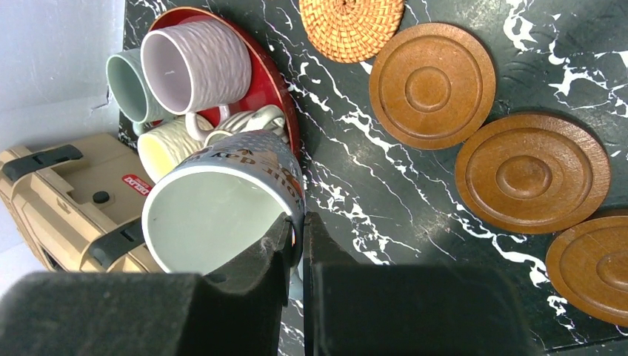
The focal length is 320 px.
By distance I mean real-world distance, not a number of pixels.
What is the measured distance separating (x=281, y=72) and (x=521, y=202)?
0.279 m

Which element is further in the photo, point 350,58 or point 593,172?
point 350,58

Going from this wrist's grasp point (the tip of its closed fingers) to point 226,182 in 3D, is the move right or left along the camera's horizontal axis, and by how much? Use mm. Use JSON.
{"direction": "left", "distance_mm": 40}

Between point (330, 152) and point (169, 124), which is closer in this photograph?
point (330, 152)

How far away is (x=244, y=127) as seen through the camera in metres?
0.348

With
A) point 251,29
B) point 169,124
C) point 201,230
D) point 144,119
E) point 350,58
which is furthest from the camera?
point 169,124

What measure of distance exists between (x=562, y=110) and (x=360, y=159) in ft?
0.611

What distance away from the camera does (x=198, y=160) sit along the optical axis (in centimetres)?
13.4

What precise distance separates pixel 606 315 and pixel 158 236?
362 millimetres

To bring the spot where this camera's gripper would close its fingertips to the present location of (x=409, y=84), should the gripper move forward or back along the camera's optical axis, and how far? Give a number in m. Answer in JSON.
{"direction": "forward", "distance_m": 0.142}

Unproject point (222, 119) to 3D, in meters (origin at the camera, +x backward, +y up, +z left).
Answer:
(-0.429, 0.083, 0.123)

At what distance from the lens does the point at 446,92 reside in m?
0.277

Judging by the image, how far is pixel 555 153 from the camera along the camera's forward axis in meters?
0.247

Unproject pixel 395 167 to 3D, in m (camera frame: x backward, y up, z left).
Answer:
(-0.344, 0.015, -0.087)

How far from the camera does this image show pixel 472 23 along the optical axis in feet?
0.816

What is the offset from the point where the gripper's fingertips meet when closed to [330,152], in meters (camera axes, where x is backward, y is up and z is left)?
(-0.235, 0.052, -0.027)

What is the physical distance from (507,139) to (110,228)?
50.7cm

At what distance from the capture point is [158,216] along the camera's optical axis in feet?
0.464

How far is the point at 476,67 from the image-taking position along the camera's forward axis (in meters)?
0.252

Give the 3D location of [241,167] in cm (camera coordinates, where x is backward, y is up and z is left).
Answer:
(-12.9, 0.5, 2.9)

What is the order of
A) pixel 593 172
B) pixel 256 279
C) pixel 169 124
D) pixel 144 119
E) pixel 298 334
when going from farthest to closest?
pixel 298 334 > pixel 169 124 > pixel 144 119 > pixel 593 172 > pixel 256 279

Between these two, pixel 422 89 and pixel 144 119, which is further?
pixel 144 119

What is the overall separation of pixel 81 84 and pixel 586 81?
717mm

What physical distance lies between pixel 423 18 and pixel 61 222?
1.829 feet

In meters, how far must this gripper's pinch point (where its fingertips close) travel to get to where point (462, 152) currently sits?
0.200

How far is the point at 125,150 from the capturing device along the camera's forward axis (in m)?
0.662

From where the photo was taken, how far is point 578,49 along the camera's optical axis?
22.1 centimetres
